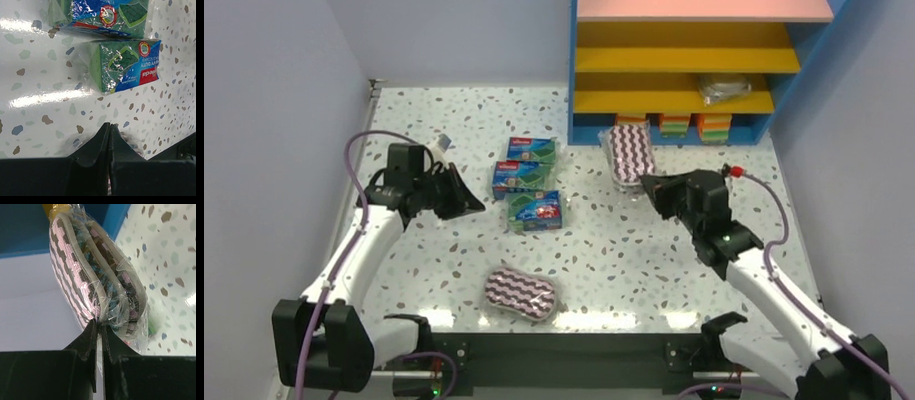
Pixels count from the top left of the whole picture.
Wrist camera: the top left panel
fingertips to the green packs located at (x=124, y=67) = 11cm
